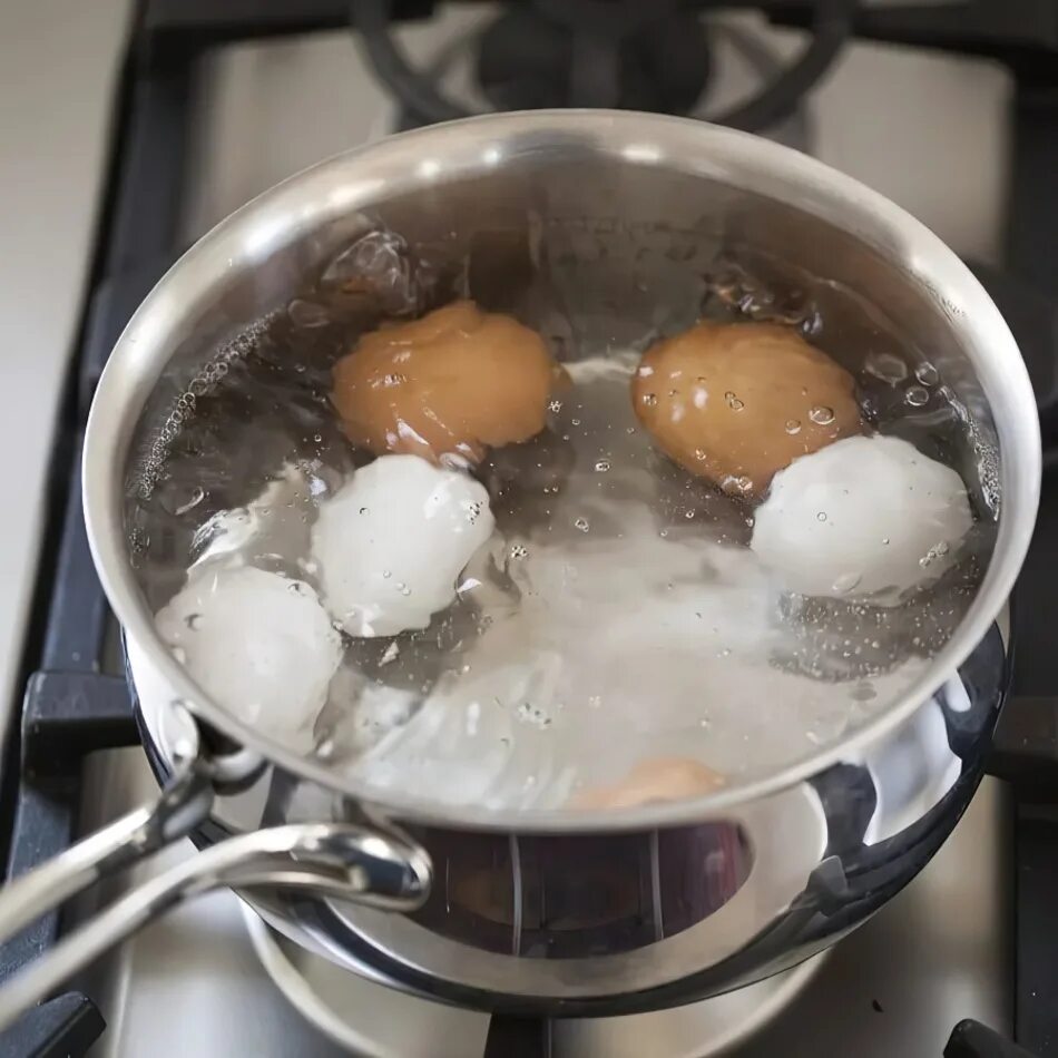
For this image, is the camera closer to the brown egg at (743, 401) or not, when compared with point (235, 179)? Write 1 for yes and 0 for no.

1

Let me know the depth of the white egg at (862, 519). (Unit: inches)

18.4

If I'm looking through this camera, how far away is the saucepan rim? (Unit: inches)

19.0

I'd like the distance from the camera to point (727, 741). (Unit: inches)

18.0

